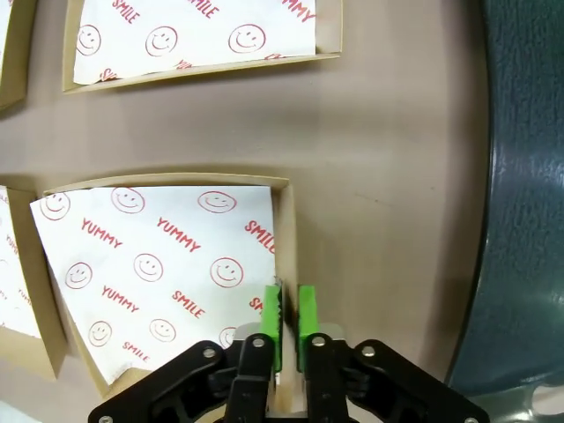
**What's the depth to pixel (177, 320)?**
16.7 cm

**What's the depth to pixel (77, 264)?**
15.5 cm

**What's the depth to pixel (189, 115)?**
15.1 cm

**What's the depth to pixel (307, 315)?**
12.3 cm

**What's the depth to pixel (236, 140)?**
15.3 cm

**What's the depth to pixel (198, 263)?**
15.7 cm

